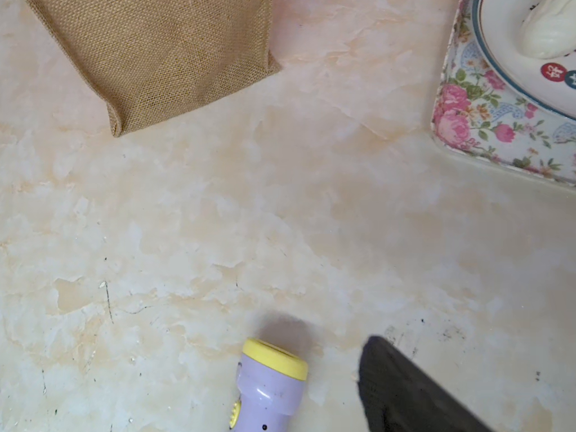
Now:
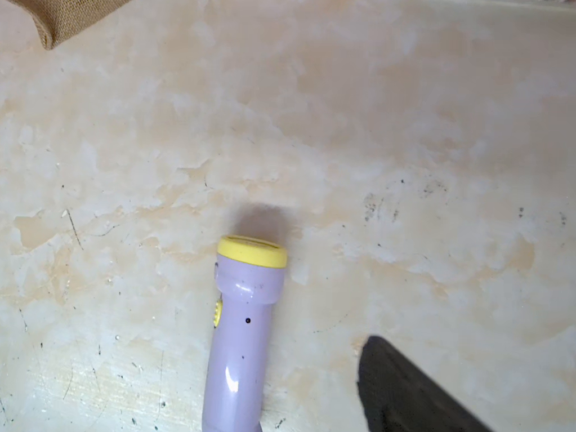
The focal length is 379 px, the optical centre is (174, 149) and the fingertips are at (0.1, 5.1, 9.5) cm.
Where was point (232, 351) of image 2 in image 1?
out of view
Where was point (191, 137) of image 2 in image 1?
[229, 238]
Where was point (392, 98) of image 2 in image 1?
[416, 240]
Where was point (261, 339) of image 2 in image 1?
out of view
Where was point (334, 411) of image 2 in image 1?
out of view
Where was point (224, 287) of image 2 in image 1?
[244, 388]
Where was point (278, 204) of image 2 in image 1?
[303, 318]
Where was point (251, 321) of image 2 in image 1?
[267, 429]
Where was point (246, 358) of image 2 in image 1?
out of view
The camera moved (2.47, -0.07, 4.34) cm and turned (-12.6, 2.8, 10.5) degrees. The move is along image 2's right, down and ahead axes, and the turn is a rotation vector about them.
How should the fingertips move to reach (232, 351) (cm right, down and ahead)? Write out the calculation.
In image 1: out of view, so can't triangulate
Depth by eye ≈ 23.9 cm
Right of the camera ≈ 3.7 cm
Down from the camera ≈ 12.0 cm
From the fingertips = (right, down, depth) - fingertips = (3.7, 12.0, 23.9) - (0.1, 5.1, 9.5) = (3.6, 6.9, 14.4) cm
Between the fingers? no
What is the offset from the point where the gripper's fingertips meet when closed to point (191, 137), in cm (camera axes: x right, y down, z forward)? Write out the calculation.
In image 1: (229, 238)
Lens distortion: small
Corrected for the turn = (229, 238) rotated by (12.6, -2.8, -10.5) degrees = (216, 144)
Shift in x = 216 - 191 = 25 px
Pixels from centre = 216 - 174 = 42 px
Depth = (focal length * move right - pixels from centre * move ahead) / shift = (379 * 2.47 - 42 * 4.34) / 25 = (936.13 - 182.28) / 25 = 753.85 / 25 = 30.2 cm
Right of the camera = (x - centre x) * depth / focal length = (191 - 174) * 30.2 / 379 = 1.4 cm
Down from the camera = (y - centre y) * depth / focal length = (137 - 149) * 30.2 / 379 = -1.0 cm
From the fingertips = (right, down, depth) - fingertips = (1.4, -1.0, 30.2) - (0.1, 5.1, 9.5) = (1.3, -6.1, 20.7) cm
Between the fingers? no
